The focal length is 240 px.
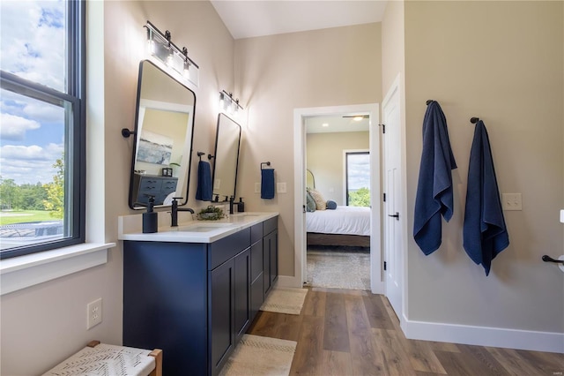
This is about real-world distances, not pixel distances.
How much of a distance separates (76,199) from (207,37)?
2.02 meters

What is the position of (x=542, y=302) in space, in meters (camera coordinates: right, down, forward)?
(1.90, 0.83, 1.79)

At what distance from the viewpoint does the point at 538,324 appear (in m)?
1.79

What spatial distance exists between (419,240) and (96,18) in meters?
2.50

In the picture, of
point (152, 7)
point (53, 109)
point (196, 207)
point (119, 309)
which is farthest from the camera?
point (196, 207)

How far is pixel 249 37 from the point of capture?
10.3 feet

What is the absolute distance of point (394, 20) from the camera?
7.48 feet

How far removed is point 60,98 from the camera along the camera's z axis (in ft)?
3.98

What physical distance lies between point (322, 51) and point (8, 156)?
2.98 m

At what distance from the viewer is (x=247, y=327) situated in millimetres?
1901

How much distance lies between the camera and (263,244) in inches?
94.7

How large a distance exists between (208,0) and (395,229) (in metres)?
2.97

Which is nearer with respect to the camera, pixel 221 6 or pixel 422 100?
pixel 422 100

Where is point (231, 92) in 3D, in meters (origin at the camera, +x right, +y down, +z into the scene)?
(-0.64, -1.21, 3.08)

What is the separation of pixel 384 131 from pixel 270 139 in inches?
52.6

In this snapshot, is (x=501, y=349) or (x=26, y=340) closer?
(x=26, y=340)

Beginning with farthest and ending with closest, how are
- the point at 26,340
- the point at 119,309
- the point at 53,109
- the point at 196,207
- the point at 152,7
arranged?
1. the point at 196,207
2. the point at 152,7
3. the point at 119,309
4. the point at 53,109
5. the point at 26,340

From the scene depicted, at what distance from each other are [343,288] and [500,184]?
1.86 meters

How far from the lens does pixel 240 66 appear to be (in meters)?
3.17

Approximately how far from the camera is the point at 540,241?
1.79 metres

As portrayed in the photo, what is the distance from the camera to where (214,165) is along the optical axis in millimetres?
2568

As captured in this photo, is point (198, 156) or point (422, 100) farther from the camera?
point (198, 156)

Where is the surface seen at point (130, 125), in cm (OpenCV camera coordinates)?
(-95, -39, 153)
